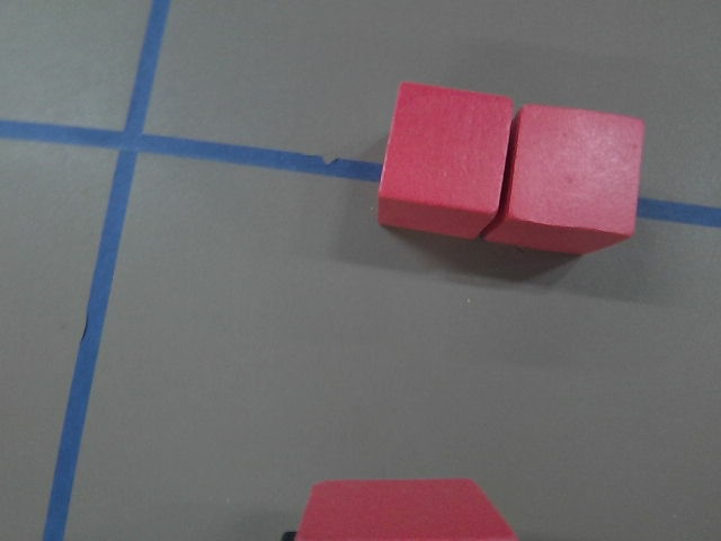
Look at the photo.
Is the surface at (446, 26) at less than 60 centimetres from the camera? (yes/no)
Yes.
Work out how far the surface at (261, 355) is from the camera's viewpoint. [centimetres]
25.7 centimetres.
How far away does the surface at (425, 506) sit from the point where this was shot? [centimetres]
14.3 centimetres.
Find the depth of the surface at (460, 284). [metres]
0.258 metres.
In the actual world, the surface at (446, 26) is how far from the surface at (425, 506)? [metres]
0.238 metres.
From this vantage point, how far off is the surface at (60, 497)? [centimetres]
25.0 centimetres.
